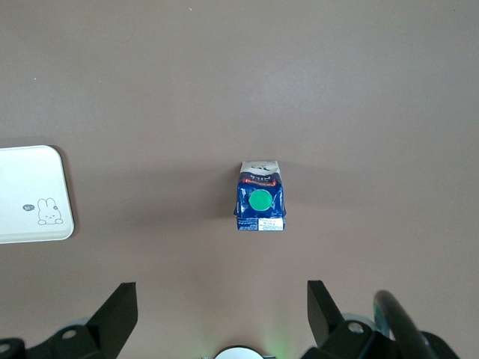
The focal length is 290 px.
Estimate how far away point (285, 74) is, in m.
0.589
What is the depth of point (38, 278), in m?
0.707
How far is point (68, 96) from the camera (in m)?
0.614
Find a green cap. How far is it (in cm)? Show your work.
Location: (260, 200)
Endpoints: (248, 200), (272, 200)
Apparent size = 272 - 248 = 24 px
True size ≈ 3.5 cm
Depth = focal length · true size / apparent size = 290 · 3.5 / 24 = 42.3 cm
